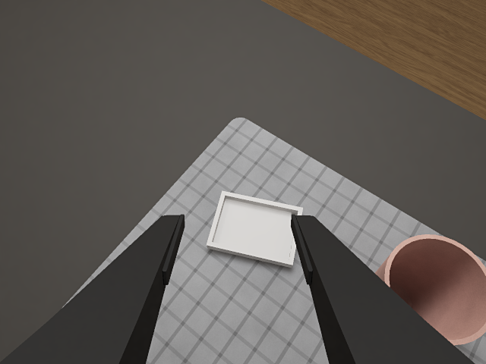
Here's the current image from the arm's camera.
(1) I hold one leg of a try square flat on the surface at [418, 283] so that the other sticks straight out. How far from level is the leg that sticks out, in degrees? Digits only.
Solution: 6
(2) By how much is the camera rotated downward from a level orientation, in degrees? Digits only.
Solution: 64
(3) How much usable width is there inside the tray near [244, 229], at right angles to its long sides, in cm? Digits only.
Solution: 5
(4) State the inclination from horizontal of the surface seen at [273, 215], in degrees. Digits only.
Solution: 0
